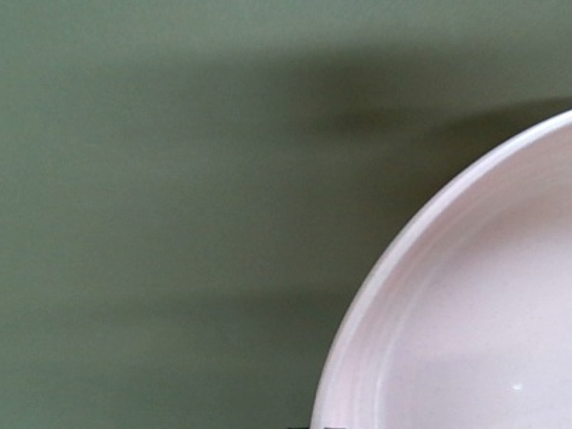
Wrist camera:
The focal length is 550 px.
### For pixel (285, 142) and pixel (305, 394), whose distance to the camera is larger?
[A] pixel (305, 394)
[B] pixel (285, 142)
A

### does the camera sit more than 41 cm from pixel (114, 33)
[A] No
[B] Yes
A

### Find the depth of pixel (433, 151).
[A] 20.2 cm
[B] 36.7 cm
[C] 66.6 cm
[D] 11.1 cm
A

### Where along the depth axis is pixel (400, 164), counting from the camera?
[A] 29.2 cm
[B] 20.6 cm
B

